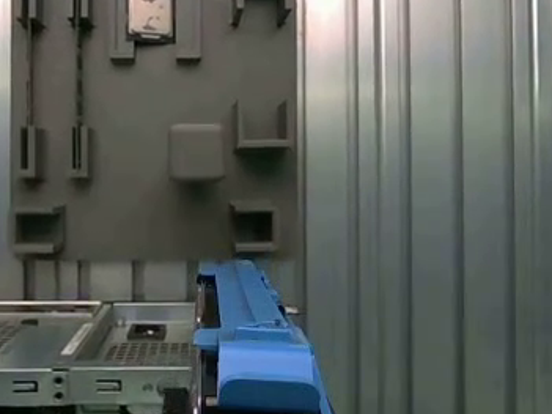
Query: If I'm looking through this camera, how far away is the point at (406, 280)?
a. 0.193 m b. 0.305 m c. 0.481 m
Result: c
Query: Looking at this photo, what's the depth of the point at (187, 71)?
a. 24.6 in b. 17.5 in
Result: b
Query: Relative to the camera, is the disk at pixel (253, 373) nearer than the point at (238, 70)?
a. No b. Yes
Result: b
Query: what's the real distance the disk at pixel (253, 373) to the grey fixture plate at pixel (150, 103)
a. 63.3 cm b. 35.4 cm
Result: b
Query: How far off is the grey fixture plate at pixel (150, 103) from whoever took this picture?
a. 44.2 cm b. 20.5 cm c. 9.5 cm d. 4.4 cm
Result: a
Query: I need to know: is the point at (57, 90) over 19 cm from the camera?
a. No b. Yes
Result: b
